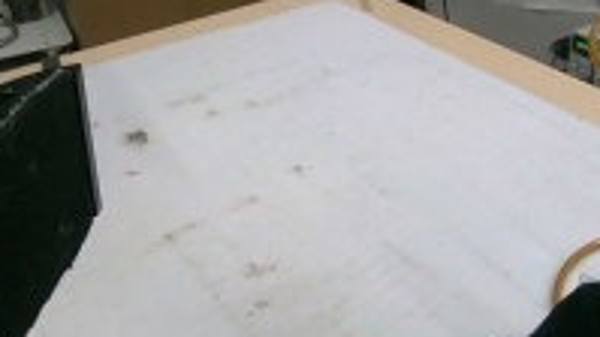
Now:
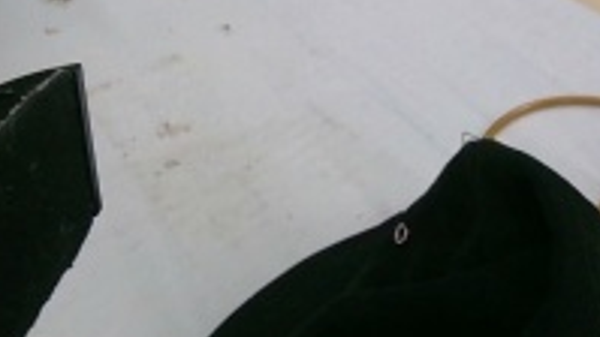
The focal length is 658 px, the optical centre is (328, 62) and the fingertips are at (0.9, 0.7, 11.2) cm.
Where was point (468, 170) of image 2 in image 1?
[589, 311]
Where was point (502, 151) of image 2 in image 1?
out of view
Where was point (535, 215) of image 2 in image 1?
out of view
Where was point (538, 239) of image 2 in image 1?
out of view
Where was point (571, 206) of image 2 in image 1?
out of view
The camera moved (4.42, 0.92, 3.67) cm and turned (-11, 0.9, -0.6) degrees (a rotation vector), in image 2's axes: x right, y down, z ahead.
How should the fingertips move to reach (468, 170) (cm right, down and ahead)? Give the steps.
In image 1: (589, 311)
Lens distortion: small
Without the rotation = (589, 311) rotated by (11, -0.9, 0.6) degrees = (562, 176)
Shift in x = 562 − 468 = 94 px
Pixels from centre = 562 − 328 = 234 px
Depth = (focal length × move right − pixels from centre × move ahead) ÷ shift = (658 × 4.42 − 234 × 3.67) ÷ 94 = (2908.36 − 858.78) ÷ 94 = 2049.58 ÷ 94 = 21.8 cm
Right of the camera = (x − centre x) × depth ÷ focal length = (468 − 328) × 21.8 ÷ 658 = 4.6 cm
Down from the camera = (y − centre y) × depth ÷ focal length = (170 − 62) × 21.8 ÷ 658 = 3.6 cm
From the fingertips = (right, down, depth) − fingertips = (4.6, 3.6, 21.8) − (0.9, 0.7, 11.2) = (3.7, 2.9, 10.6) cm
Is that point where the fingertips would close? no
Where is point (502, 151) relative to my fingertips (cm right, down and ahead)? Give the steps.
In image 1: out of view, so can't triangulate
Depth ≈ 18.4 cm
Right of the camera = (x − centre x) × depth ÷ focal length = (502 − 328) × 18.4 ÷ 658 = 4.9 cm
Down from the camera = (y − centre y) × depth ÷ focal length = (151 − 62) × 18.4 ÷ 658 = 2.5 cm
From the fingertips = (right, down, depth) − fingertips = (4.9, 2.5, 18.4) − (0.9, 0.7, 11.2) = (4.0, 1.8, 7.2) cm
Is that point where the fingertips would close? no
